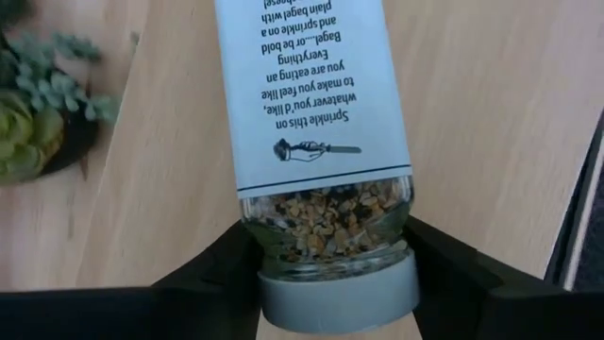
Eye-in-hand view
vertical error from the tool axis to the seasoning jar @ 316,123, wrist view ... 41 mm up.
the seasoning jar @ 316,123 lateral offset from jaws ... 7 mm to the left.
